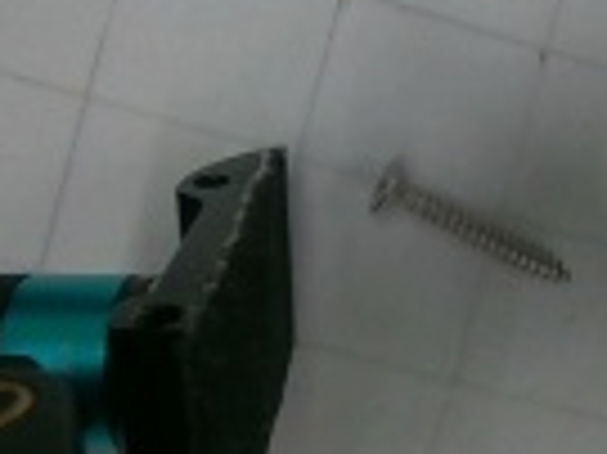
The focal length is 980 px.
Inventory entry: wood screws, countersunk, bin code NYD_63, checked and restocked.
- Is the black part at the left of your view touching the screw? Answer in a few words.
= No, there's a gap
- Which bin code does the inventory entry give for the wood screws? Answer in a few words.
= NYD_63
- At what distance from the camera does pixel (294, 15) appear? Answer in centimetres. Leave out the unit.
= 10.7
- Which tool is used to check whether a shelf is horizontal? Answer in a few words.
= A spirit level
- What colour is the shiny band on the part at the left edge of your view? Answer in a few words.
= Teal
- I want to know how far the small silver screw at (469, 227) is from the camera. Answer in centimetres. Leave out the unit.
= 10.9
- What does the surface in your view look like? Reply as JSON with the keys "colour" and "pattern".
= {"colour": "light grey", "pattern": "grid of thin lines"}
